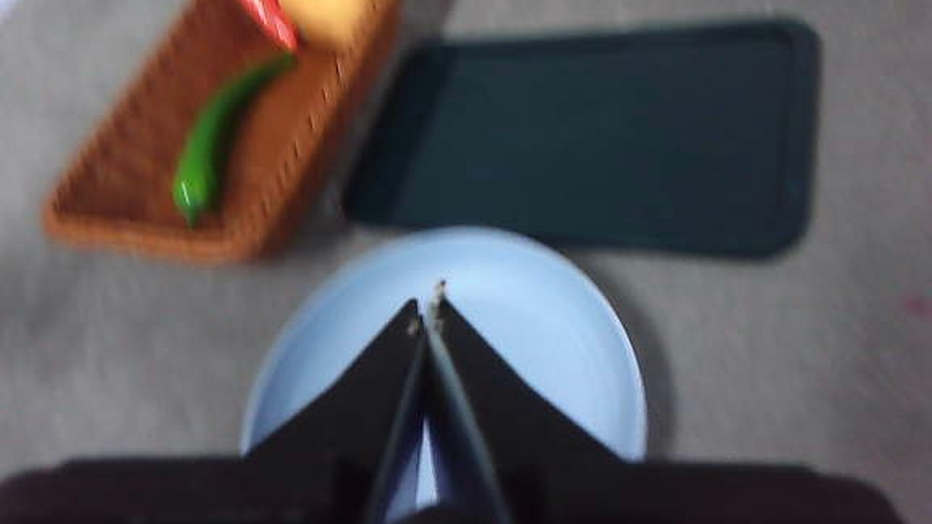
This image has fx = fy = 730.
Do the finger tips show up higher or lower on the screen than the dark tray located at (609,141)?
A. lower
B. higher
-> A
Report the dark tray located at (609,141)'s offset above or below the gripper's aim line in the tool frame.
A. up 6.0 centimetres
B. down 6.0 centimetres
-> B
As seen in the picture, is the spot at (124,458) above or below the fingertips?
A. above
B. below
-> B
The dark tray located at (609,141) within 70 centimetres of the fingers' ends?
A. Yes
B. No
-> A
